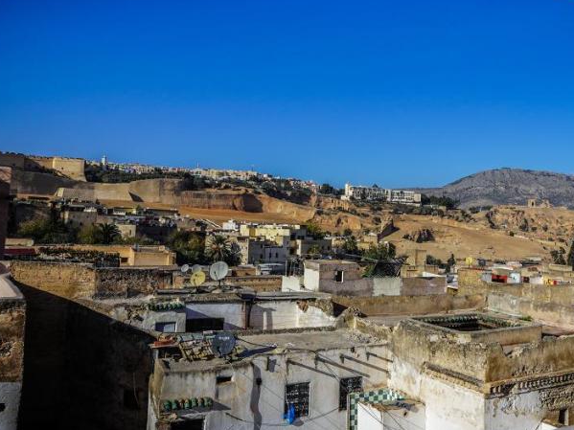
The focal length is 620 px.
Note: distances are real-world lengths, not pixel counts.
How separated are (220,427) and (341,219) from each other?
53.8 meters

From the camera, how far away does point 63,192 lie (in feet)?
221

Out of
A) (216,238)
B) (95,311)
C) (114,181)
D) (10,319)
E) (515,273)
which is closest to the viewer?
(10,319)

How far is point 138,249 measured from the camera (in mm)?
28088

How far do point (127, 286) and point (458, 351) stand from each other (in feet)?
37.7

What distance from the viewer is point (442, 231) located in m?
60.6

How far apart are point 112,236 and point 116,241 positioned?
69 centimetres

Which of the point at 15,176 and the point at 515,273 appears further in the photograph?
the point at 15,176

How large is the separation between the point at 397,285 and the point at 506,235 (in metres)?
40.7

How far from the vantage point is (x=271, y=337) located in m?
14.8

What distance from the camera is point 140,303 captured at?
54.8ft

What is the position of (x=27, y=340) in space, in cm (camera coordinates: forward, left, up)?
(1716, 622, -307)

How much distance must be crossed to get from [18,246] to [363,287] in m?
15.5

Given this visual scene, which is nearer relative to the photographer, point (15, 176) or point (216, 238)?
point (216, 238)

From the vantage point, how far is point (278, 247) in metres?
40.8

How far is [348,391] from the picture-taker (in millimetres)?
13166

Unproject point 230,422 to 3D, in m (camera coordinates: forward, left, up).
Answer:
(12.28, 0.96, -3.89)

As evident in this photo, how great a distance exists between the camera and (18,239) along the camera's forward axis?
3229 cm

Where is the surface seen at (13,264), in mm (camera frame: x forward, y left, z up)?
(18202, 6965, -1265)

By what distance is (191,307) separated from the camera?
1699 cm

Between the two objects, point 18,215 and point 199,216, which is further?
point 199,216

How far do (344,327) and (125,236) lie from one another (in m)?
29.0

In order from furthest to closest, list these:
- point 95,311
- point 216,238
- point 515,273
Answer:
point 216,238
point 515,273
point 95,311
